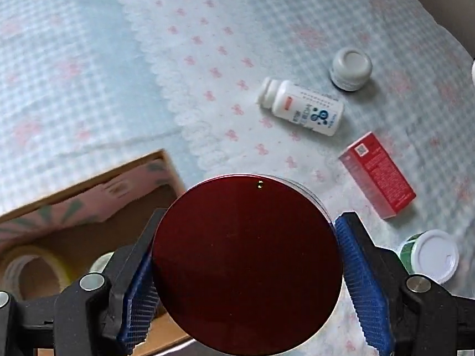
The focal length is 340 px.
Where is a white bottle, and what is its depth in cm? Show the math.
Pixel: (307, 108)
Edge pixels: (260, 89), (340, 121)
Size in pixels = √((340 − 260)² + (121 − 89)²) = 86 px
Actual size ≈ 10.6 cm
Depth = focal length × actual size / size in pixels = 340 × 10.6 / 86 = 41.9 cm
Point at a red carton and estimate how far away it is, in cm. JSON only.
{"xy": [366, 158], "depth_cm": 40.5}
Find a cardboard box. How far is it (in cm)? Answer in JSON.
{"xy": [79, 243], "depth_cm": 34.5}
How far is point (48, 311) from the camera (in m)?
0.067
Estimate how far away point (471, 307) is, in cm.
6.7
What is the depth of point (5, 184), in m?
0.354
